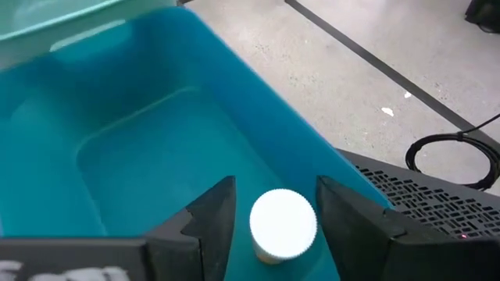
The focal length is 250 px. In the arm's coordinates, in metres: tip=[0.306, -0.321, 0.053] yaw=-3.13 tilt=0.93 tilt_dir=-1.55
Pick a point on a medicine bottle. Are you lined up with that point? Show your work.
Medicine bottle: at (283, 223)
Spot straight below the gripper: (268, 221)
Offset right in the image ≈ 0.002 m
Offset up in the image ≈ -0.018 m
Image right, in the arm's axes = (cos(yaw), sin(yaw)) = (cos(-3.13), sin(-3.13)) = (-1.000, -0.012)
Image up, in the arm's axes = (-sin(yaw), cos(yaw)) = (0.012, -1.000)
Move = offset right * image right + offset up * image up = 0.002 * (-1.000, -0.012) + (-0.018) * (0.012, -1.000) = (-0.002, 0.018) m
New position = tip + move = (0.306, -0.321) + (-0.002, 0.018) = (0.304, -0.303) m
Length of the move = sqrt((-0.002)^2 + 0.018^2) = 0.018 m
Lined up (within 0.02 m)? 0.018 < 0.02, so yes
